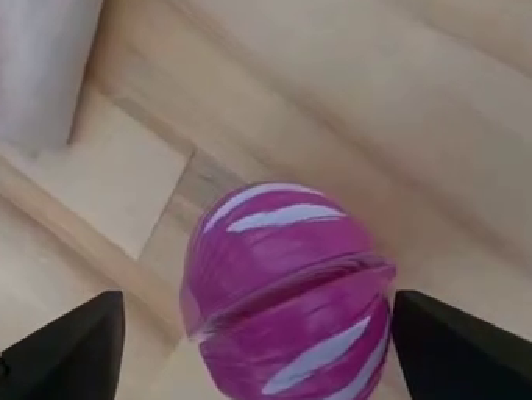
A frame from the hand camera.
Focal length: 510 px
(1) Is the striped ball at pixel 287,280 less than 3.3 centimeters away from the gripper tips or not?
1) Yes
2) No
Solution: 1
